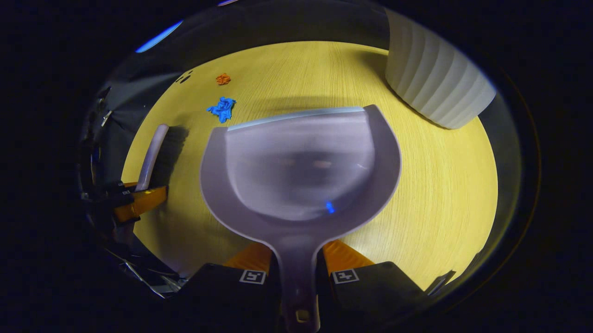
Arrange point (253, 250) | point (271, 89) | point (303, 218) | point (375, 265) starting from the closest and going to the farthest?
point (375, 265) → point (253, 250) → point (303, 218) → point (271, 89)

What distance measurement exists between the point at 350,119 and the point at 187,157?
245mm

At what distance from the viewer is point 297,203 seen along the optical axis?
0.144 metres

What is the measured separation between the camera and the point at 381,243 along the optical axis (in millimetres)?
119

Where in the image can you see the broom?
(150, 157)

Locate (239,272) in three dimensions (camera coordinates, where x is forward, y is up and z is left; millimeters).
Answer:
(61, -67, 33)

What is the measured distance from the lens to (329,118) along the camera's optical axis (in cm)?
15.5

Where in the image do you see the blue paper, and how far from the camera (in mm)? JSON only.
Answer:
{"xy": [222, 108], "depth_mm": 195}

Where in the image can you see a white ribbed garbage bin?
(435, 78)

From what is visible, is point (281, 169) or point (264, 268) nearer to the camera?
point (264, 268)

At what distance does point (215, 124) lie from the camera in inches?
7.86

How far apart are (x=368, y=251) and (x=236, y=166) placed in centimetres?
18.3

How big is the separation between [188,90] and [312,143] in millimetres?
404

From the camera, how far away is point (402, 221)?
4.79 inches

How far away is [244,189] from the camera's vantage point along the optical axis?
0.155 meters

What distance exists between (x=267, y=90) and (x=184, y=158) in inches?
7.32

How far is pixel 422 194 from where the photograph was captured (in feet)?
0.409

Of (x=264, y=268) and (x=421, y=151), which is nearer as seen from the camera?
(x=264, y=268)

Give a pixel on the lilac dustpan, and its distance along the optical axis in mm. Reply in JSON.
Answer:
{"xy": [301, 166], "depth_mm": 153}

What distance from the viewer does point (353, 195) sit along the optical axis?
0.453 ft

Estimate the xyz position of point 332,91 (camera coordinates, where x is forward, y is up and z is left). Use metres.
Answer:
(0.184, 0.131, -0.052)
